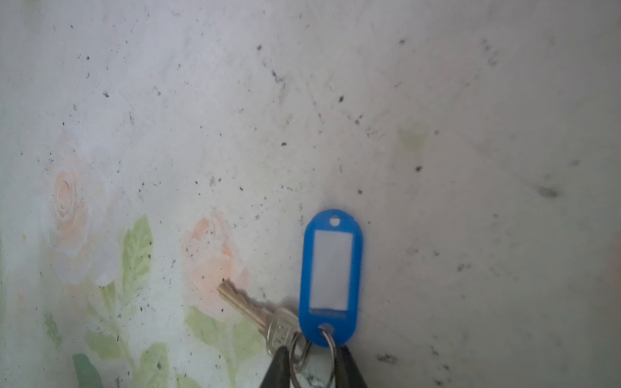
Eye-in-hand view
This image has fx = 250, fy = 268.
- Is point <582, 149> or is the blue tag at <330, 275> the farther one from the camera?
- the blue tag at <330, 275>
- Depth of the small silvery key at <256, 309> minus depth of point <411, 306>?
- 28mm
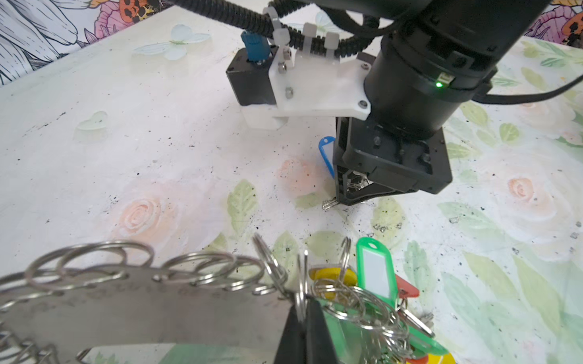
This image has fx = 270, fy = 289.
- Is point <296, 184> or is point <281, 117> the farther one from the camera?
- point <296, 184>
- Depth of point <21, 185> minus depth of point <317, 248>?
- 51mm
